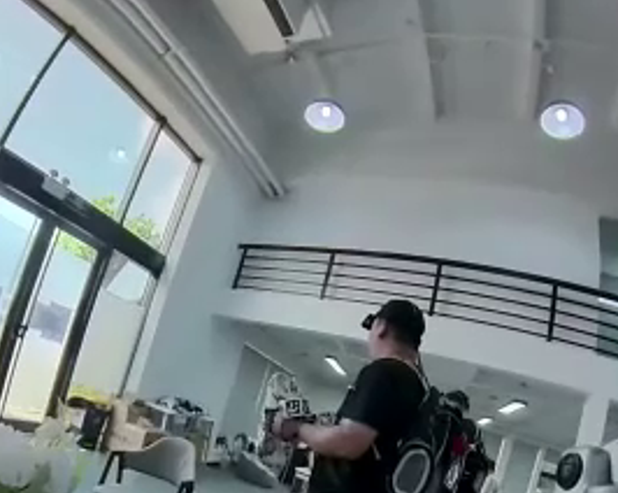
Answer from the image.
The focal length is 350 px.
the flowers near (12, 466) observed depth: 0.18 meters
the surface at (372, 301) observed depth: 4.75 meters
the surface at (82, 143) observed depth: 3.58 meters
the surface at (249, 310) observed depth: 4.99 meters
